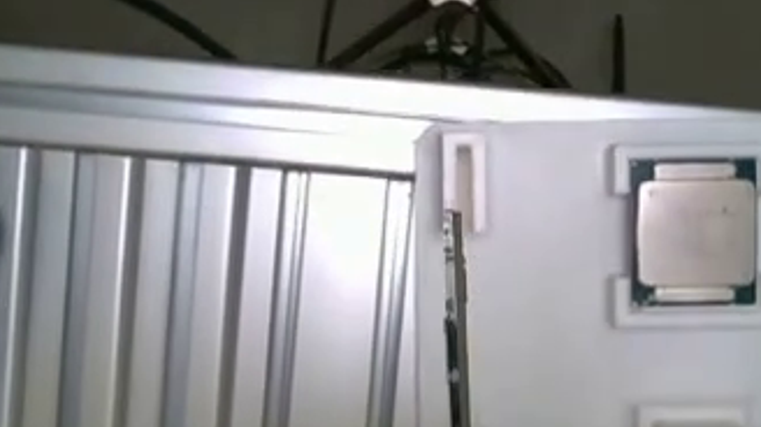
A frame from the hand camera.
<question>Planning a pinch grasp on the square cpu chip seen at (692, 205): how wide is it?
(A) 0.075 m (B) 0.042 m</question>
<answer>(B) 0.042 m</answer>
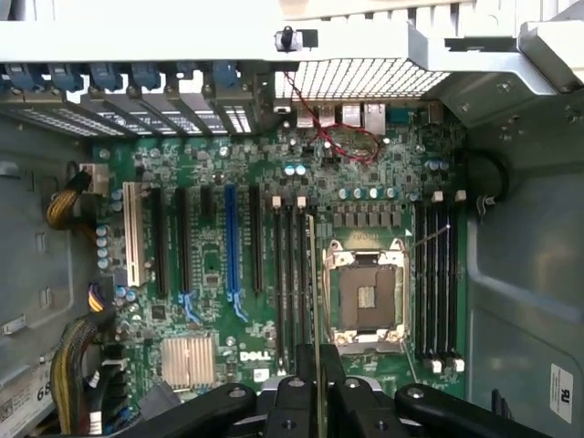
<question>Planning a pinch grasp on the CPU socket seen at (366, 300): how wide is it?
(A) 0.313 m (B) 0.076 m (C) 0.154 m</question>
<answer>(B) 0.076 m</answer>
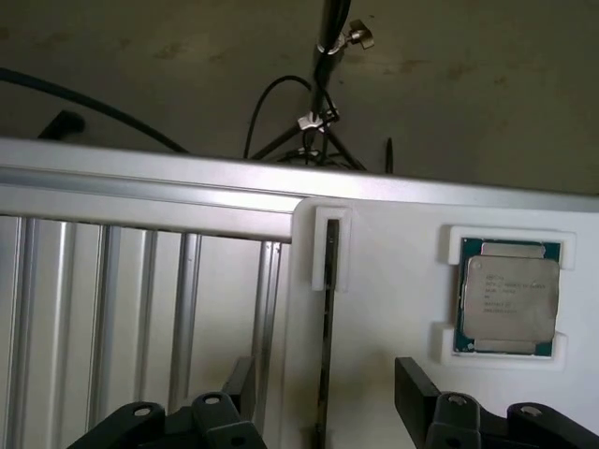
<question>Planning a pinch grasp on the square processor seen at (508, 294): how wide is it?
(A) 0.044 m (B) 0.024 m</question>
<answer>(A) 0.044 m</answer>
